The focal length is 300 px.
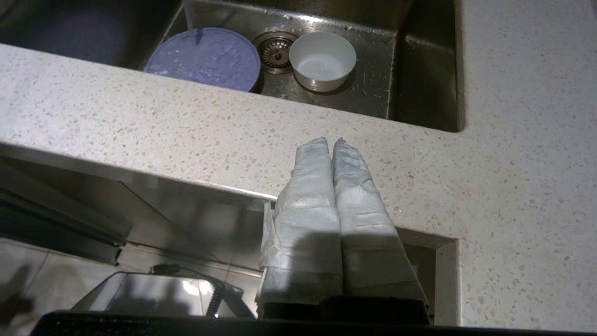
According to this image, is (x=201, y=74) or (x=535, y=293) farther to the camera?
(x=201, y=74)

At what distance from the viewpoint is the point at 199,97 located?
0.282 meters

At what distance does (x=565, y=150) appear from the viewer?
268 millimetres

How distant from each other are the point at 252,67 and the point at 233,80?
0.042 meters

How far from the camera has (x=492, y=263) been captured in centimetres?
22.5

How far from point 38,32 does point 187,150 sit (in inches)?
12.26

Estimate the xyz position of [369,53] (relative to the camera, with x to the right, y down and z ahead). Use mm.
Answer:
(142, -236, 612)

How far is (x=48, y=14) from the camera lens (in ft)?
1.267

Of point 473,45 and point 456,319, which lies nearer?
point 456,319

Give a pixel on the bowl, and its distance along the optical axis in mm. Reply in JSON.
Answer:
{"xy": [322, 59], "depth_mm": 587}

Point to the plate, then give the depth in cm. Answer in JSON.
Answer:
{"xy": [207, 58], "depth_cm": 54.1}

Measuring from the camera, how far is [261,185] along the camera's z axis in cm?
24.7

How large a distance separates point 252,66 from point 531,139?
0.424m

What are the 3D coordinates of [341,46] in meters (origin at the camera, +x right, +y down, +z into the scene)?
(0.080, -0.237, 0.578)

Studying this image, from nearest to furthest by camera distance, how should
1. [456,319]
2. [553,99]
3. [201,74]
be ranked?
[456,319] → [553,99] → [201,74]

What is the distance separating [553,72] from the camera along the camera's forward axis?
30.9cm

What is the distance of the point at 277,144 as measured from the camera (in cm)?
26.3

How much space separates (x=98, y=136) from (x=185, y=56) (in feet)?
1.086

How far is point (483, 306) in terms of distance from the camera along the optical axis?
0.696ft
